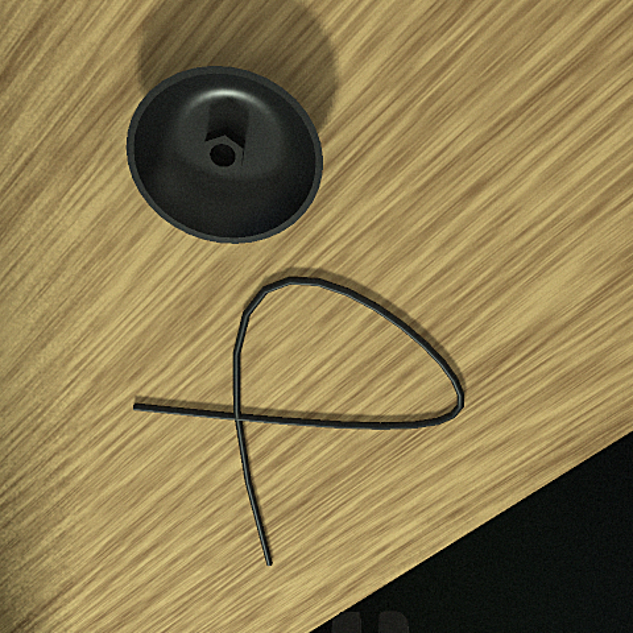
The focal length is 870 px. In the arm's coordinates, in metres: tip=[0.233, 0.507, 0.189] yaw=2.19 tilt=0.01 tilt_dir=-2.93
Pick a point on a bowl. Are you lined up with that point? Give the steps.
Bowl: at (238, 194)
Where the gripper would land: (363, 2)
Offset right in the picture: about -0.055 m
Offset up in the picture: about -0.081 m
Picture right, in the arm's axes = (cos(yaw), sin(yaw)) = (cos(2.19), sin(2.19)) = (-0.580, 0.814)
Picture up, in the arm's axes = (-sin(yaw), cos(yaw)) = (-0.814, -0.580)
Move = offset right * picture right + offset up * picture up = -0.055 * (-0.580, 0.814) + (-0.081) * (-0.814, -0.580) = (0.098, 0.002) m
Target = tip + move = (0.233, 0.507) + (0.098, 0.002) = (0.331, 0.509) m
Distance to move = sqrt(0.098^2 + 0.002^2) = 0.098 m
Lined up (within 0.02 m)? 0.098 >= 0.02, so no
